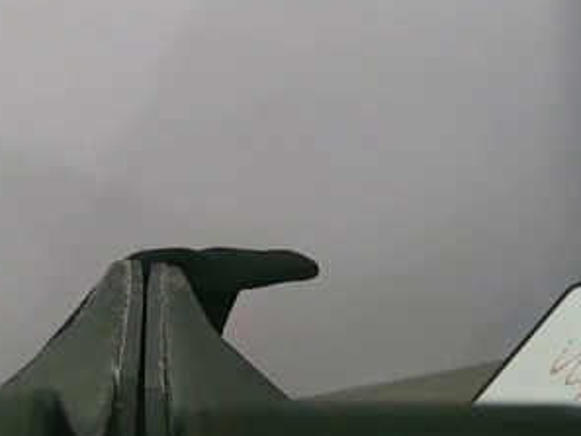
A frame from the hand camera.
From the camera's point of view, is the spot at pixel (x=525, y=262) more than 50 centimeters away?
yes
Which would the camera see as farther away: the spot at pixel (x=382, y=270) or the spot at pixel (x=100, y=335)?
The farther one is the spot at pixel (x=382, y=270).
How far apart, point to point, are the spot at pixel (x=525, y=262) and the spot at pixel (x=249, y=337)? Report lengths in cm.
They're about 34 centimeters apart.
